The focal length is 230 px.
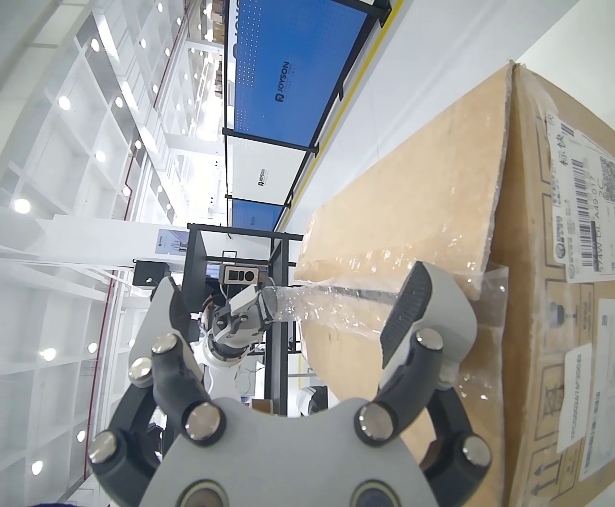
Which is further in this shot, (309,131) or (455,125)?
(309,131)

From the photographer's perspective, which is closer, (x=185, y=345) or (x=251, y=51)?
(x=185, y=345)

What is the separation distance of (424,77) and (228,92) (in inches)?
67.43

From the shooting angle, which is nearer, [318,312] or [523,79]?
[523,79]

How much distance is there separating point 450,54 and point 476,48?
0.154m

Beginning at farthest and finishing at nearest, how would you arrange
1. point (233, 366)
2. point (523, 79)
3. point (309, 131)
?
point (309, 131) → point (233, 366) → point (523, 79)

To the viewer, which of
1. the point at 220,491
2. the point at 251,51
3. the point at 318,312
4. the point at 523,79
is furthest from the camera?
the point at 251,51

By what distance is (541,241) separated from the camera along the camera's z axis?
0.297 feet

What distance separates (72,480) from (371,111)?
626.7 centimetres

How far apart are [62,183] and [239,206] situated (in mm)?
2688

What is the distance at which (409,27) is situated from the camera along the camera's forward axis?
51.05 inches

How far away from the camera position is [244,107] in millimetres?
2208

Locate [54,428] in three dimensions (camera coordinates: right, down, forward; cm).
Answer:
(-355.7, 246.1, 302.4)

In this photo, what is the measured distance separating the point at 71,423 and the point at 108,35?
6.157 m

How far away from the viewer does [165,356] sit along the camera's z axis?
0.243ft

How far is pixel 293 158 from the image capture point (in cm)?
277.1

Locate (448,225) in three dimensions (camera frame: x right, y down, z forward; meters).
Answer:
(0.073, -0.015, 0.114)

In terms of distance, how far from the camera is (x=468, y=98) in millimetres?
119

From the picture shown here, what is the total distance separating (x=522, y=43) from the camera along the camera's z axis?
2.313 ft

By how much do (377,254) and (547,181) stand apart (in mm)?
97

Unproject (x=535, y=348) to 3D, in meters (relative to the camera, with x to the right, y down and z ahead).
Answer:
(0.094, 0.037, 0.088)

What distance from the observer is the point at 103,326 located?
412.6 cm

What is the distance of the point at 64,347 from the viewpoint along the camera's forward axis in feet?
11.044
